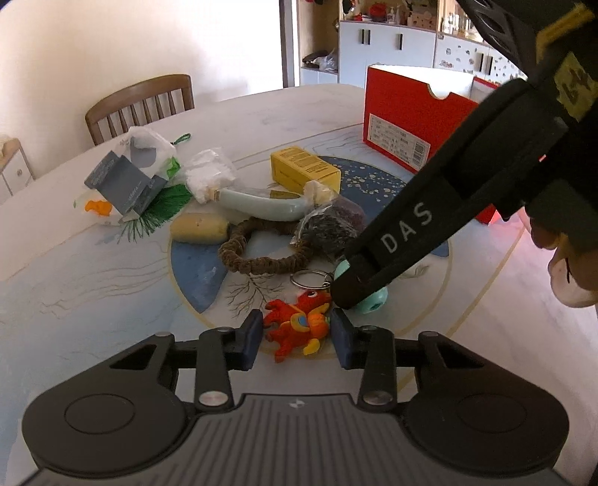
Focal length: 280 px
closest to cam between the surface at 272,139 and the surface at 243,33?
The surface at 272,139.
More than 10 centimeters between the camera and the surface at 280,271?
Yes.
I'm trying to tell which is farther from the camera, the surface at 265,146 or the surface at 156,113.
The surface at 156,113.
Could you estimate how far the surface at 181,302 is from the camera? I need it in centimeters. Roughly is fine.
About 18 centimeters.
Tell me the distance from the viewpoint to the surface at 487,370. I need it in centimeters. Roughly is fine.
About 6 centimeters.
